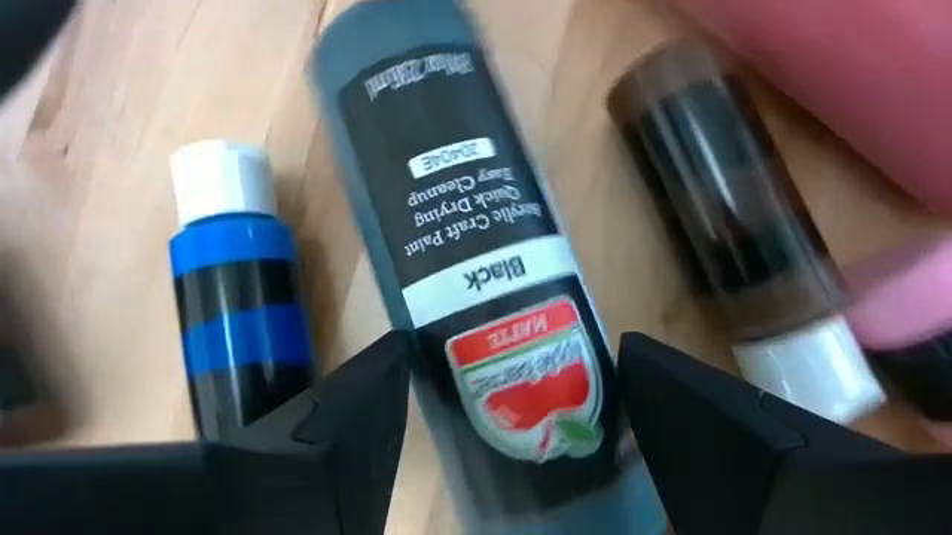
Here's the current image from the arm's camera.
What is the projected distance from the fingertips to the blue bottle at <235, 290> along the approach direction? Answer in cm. 1.5 cm
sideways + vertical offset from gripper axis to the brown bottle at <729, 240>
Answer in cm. Right 5.0 cm, up 2.4 cm
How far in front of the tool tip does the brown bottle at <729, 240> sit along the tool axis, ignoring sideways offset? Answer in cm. 1.4 cm
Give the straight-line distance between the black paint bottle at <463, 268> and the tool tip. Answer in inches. 1.1 in
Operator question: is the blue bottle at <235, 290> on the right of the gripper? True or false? False
